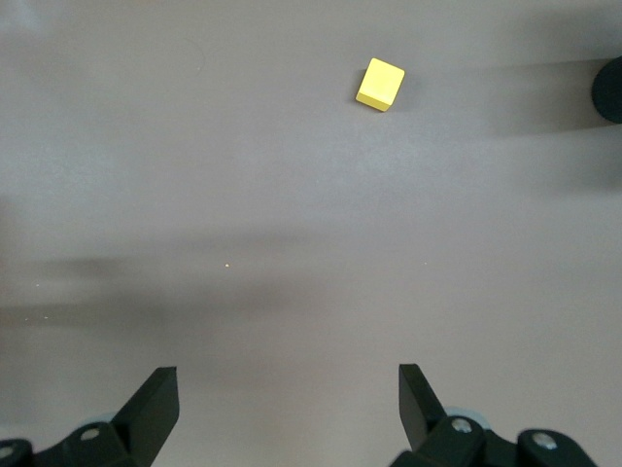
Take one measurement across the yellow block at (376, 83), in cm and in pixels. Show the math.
Actual span ~ 4.8 cm
Edges: (364, 78), (396, 92)
Span in the image = sqrt((396 - 364)**2 + (92 - 78)**2) = 35 px
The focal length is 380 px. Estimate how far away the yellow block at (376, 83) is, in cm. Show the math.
Depth = focal length * actual span / span in the image = 380 * 4.8 / 35 = 52.1 cm
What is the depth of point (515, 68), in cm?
55.2
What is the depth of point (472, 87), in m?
0.557
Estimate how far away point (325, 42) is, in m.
0.554
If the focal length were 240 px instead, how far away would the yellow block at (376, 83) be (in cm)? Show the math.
Depth = focal length * actual span / span in the image = 240 * 4.8 / 35 = 32.9 cm
